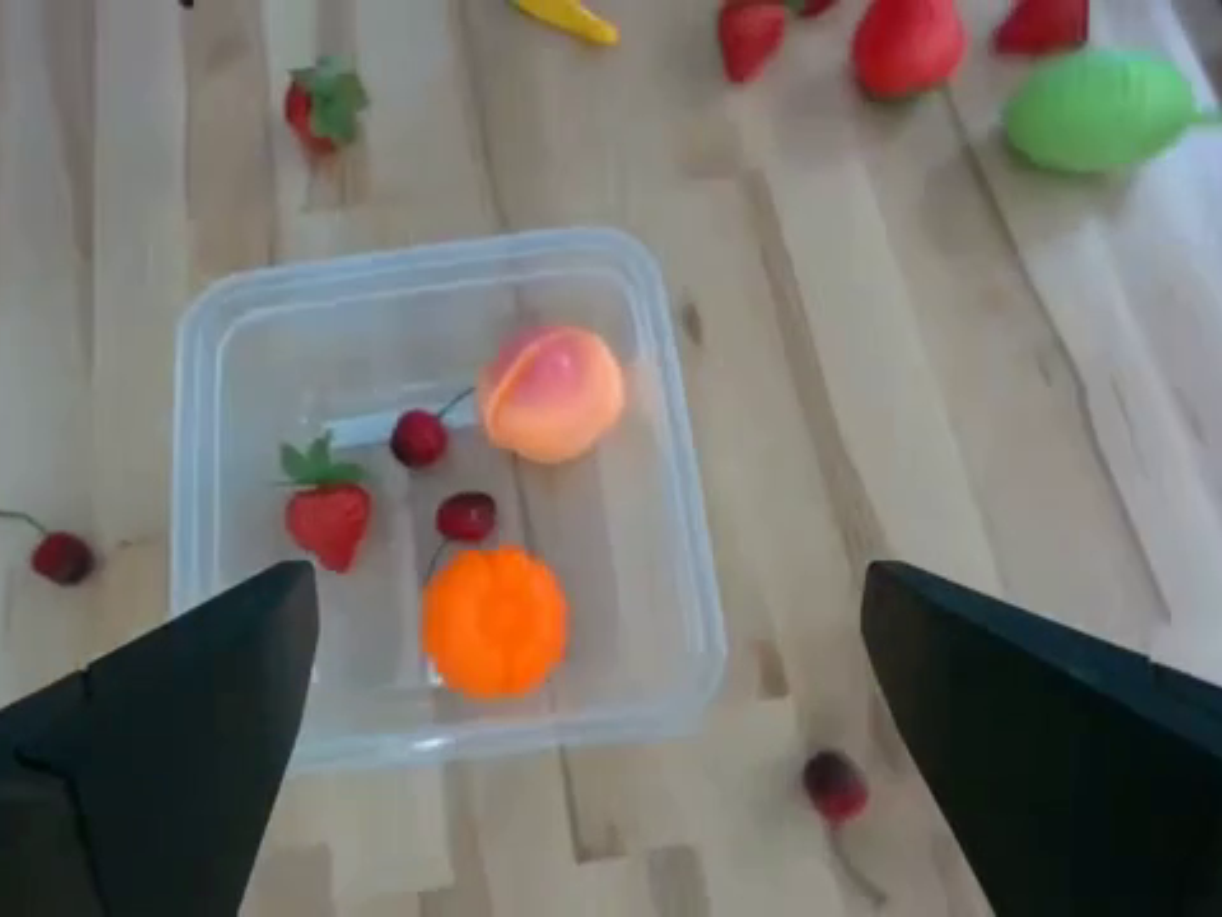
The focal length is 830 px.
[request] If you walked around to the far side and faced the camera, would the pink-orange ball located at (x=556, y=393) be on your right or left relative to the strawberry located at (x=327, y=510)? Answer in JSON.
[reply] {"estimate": "left"}
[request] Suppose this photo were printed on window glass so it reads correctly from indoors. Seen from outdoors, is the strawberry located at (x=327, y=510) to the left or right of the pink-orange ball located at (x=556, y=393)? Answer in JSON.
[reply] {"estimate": "right"}
